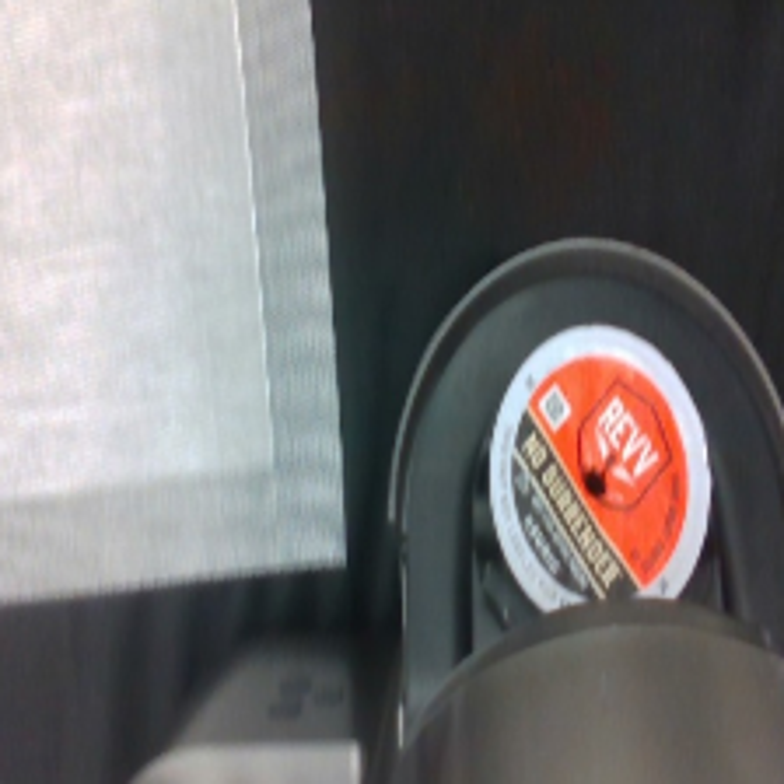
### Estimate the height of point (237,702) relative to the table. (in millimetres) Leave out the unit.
93

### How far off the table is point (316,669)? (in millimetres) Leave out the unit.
61

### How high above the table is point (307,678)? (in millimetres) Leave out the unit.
71

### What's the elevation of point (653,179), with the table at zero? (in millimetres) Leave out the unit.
0

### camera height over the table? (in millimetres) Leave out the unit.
492

